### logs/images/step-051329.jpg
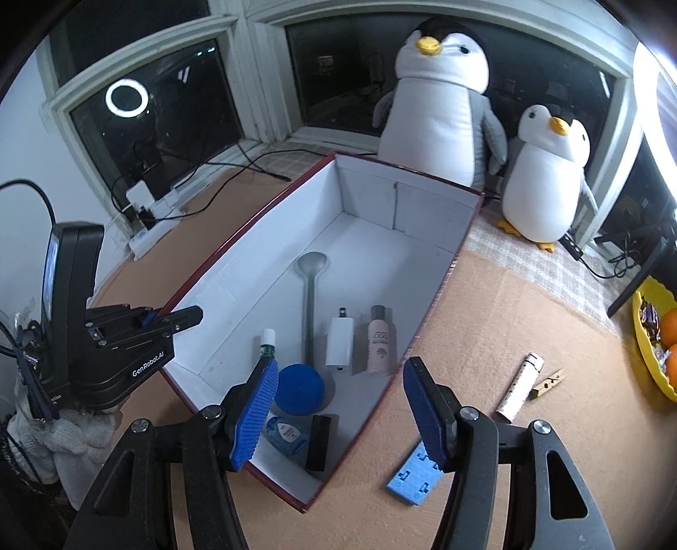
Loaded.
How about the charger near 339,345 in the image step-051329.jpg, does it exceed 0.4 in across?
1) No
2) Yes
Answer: 2
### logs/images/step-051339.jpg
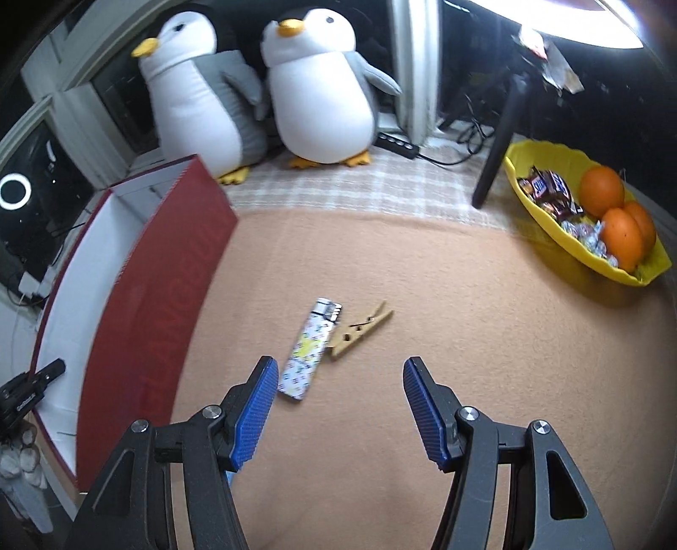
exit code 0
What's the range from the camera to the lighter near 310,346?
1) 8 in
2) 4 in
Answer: 1
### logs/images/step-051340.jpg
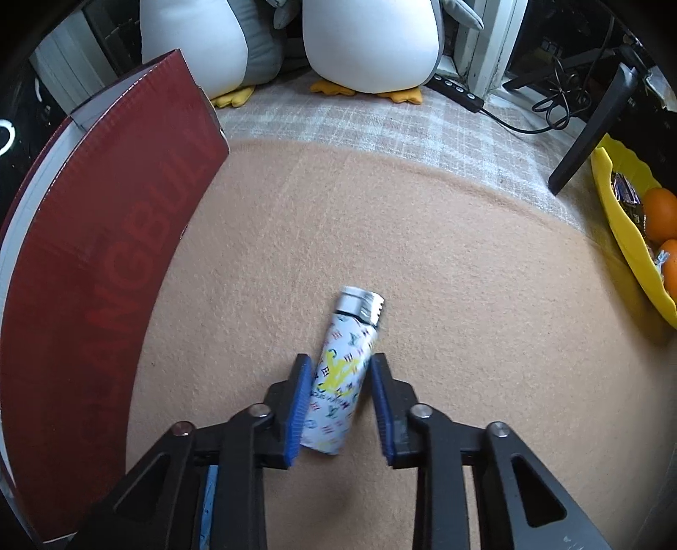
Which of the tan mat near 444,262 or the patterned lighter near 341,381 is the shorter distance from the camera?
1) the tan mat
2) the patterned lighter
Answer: 2
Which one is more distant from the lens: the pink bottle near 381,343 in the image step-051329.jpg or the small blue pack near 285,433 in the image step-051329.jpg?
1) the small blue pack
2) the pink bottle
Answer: 2
